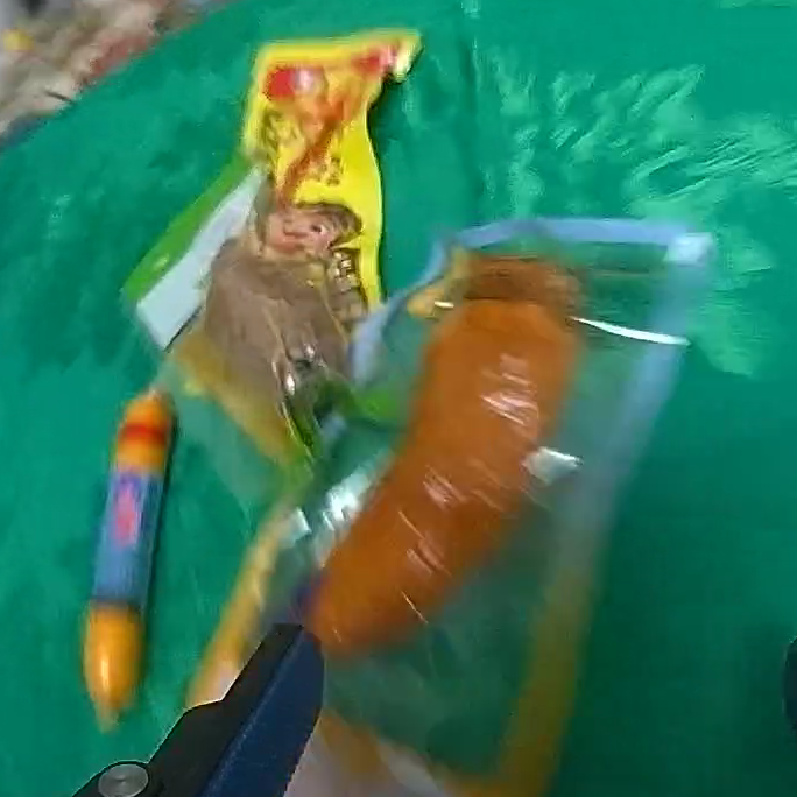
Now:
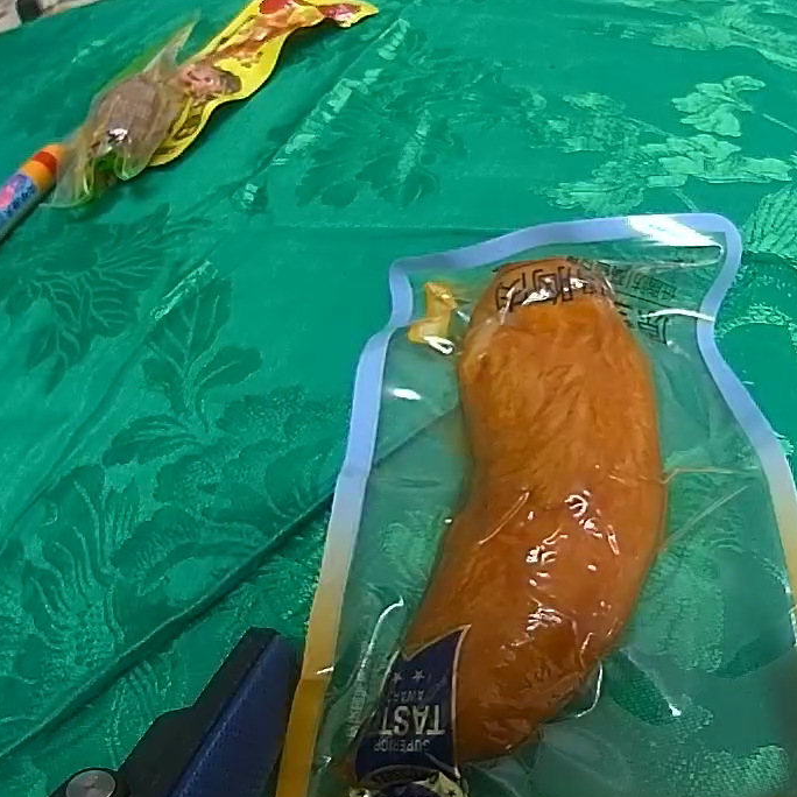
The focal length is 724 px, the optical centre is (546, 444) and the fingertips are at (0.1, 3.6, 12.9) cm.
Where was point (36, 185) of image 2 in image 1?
[154, 479]
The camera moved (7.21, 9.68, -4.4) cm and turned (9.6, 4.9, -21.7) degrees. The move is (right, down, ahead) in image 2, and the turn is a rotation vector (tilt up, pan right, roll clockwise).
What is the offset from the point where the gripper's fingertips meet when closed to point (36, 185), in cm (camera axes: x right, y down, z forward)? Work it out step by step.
Same point in image 1: (154, 479)
Lens distortion: too large to triangulate
Estimated depth ≈ 22.2 cm
Right of the camera ≈ -20.4 cm
Down from the camera ≈ -10.3 cm
Offset = (right, down, depth) - fingertips = (-20.4, -10.3, 22.2) - (0.1, 3.6, 12.9) = (-20.5, -13.9, 9.3) cm
If I closed now, would that point be between the fingertips? no
